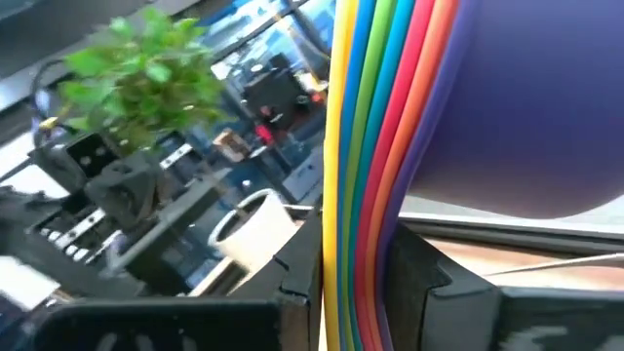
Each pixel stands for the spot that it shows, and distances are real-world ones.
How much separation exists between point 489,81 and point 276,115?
7.664ft

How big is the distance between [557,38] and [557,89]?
1.0 cm

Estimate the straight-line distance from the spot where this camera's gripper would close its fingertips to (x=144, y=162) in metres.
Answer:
0.31

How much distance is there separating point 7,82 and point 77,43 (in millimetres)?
616

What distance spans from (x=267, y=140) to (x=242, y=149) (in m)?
0.38

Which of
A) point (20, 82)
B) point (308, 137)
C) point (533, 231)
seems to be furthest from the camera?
point (308, 137)

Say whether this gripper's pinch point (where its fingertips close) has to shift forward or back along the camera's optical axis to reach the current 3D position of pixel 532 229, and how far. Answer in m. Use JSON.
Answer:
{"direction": "forward", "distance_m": 0.204}

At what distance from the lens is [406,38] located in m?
0.06

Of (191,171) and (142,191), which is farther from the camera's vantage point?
(191,171)

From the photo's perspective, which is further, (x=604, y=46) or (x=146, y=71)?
(x=146, y=71)

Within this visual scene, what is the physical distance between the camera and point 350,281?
83mm

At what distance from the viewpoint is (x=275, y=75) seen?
229.7 cm

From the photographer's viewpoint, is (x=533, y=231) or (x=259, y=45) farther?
(x=259, y=45)

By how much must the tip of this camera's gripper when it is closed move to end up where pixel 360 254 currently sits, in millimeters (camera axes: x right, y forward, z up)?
(0, -28, -2)

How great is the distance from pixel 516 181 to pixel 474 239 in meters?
0.32

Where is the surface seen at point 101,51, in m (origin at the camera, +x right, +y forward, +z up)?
(-0.245, 0.355, 0.141)

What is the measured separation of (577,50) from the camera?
0.07 meters

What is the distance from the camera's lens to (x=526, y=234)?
1.040 feet

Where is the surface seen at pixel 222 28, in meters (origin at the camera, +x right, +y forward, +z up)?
(-1.003, 3.303, 1.541)

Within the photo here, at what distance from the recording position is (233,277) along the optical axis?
677 millimetres

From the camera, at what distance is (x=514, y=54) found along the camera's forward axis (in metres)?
0.07

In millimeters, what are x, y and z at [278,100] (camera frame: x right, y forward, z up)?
(-294, 2330, 549)

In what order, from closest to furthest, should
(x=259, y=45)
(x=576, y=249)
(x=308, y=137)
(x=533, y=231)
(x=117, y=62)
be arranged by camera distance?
(x=576, y=249), (x=533, y=231), (x=117, y=62), (x=259, y=45), (x=308, y=137)

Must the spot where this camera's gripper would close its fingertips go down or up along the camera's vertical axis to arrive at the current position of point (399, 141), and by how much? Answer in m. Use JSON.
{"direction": "up", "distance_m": 0.026}

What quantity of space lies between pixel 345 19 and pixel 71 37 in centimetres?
367.6

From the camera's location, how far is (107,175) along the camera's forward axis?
328 mm

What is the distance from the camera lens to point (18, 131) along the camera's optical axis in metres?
2.58
